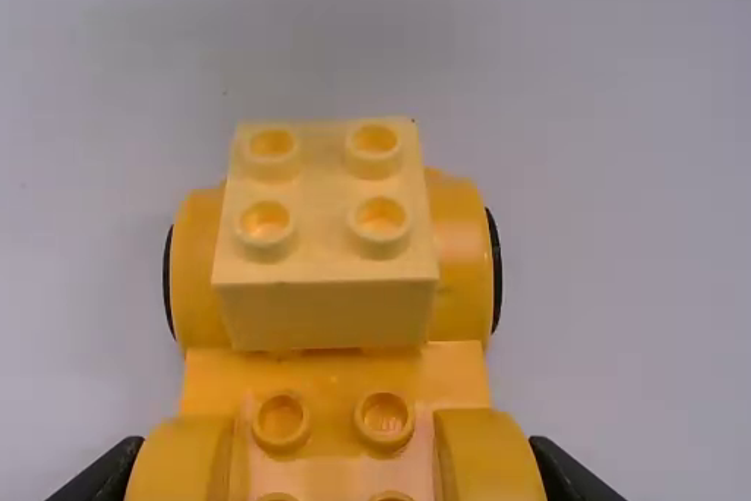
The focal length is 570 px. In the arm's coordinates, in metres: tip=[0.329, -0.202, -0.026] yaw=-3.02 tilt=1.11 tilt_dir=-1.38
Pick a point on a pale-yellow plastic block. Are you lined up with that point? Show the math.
Pale-yellow plastic block: at (324, 262)
Going straight down, the gripper lands at: (328, 472)
Offset right in the picture ≈ 0.004 m
Offset up in the picture ≈ 0.021 m
Picture right, in the arm's axes = (cos(yaw), sin(yaw)) = (cos(-3.02), sin(-3.02)) = (-0.993, -0.121)
Picture up, in the arm's axes = (-sin(yaw), cos(yaw)) = (0.121, -0.993)
Move = offset right · picture right + offset up · picture up = 0.004 · (-0.993, -0.121) + 0.021 · (0.121, -0.993) = (-0.001, -0.021) m
New position = tip + move = (0.329, -0.202) + (-0.001, -0.021) = (0.328, -0.223) m
Distance to move = √((-0.001)² + (-0.021)²) = 0.021 m
Lined up (within 0.02 m)? 0.021 ≥ 0.02, so no
